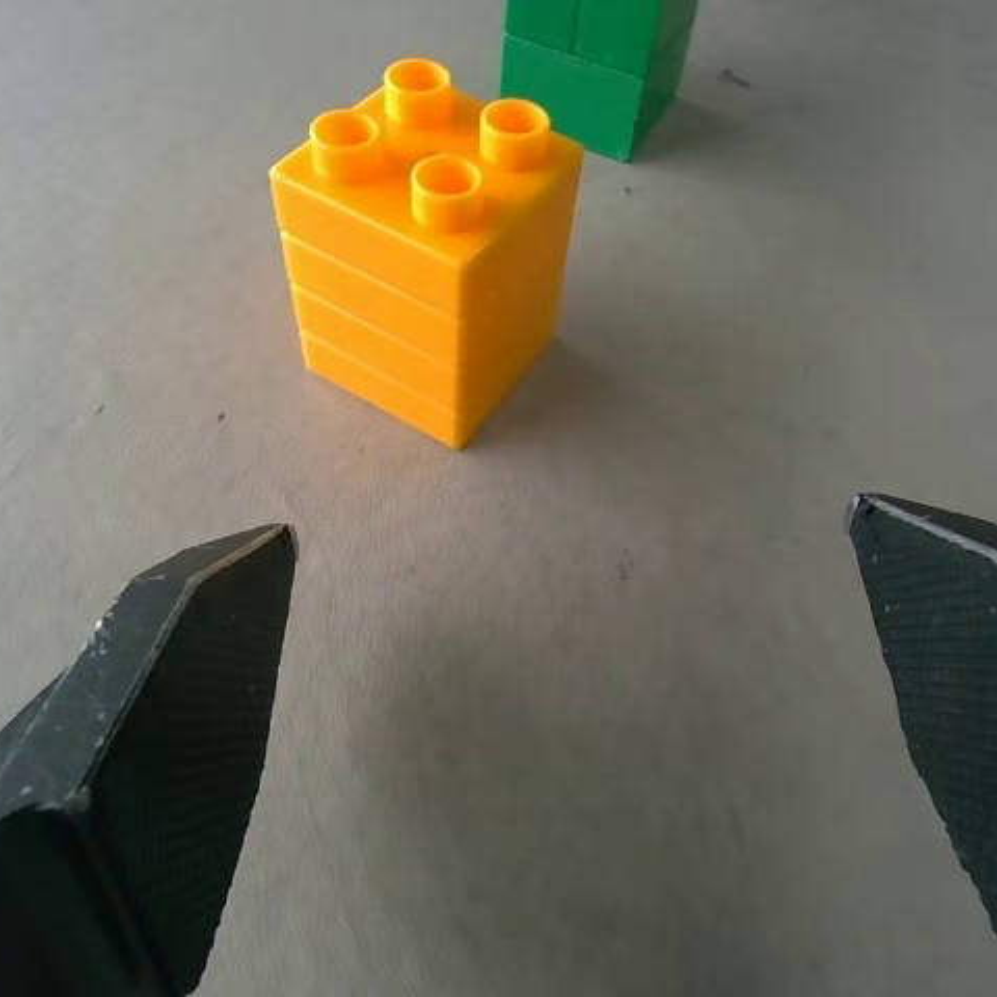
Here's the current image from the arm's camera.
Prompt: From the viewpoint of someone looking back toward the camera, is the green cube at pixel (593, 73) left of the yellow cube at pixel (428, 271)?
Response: yes

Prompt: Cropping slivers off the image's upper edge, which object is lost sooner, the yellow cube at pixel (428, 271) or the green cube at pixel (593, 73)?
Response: the green cube

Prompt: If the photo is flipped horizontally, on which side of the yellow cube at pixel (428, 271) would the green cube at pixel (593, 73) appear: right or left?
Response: left

